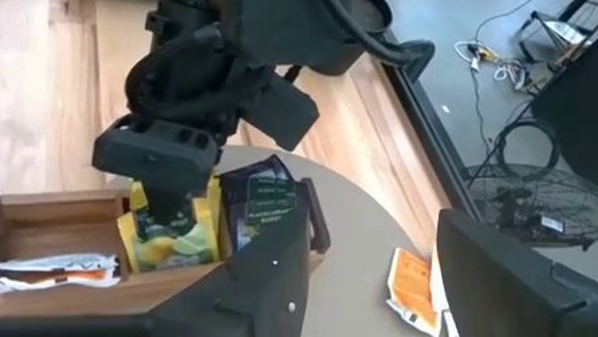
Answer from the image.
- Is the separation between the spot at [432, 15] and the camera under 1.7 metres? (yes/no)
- no
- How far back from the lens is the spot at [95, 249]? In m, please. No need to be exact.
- The camera is 0.36 metres from the spot at [95, 249].
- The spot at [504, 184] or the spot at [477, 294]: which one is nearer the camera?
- The spot at [477, 294], by the look of it.
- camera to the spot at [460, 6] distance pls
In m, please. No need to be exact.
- About 2.91 metres.
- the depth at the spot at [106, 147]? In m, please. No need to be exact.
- I'd estimate 0.21 metres.
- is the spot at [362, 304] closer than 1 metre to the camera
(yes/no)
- yes
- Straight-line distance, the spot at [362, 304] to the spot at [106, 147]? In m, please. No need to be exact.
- Looks like 0.29 metres.
